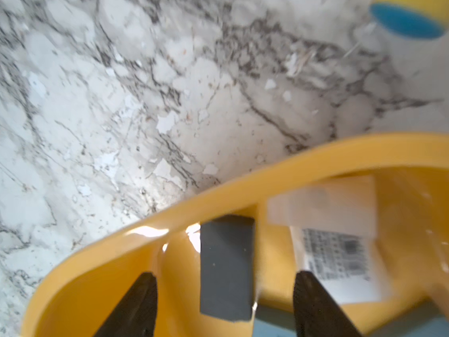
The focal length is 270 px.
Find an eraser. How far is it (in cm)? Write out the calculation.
Location: (226, 264)
Endpoints: (200, 268), (254, 268)
Apparent span = 254 - 200 = 54 px
Real span ≈ 2.5 cm
Depth = focal length × real span / apparent span = 270 × 2.5 / 54 = 12.5 cm
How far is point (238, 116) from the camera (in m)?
0.124
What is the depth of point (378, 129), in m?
0.110
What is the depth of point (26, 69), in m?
0.152
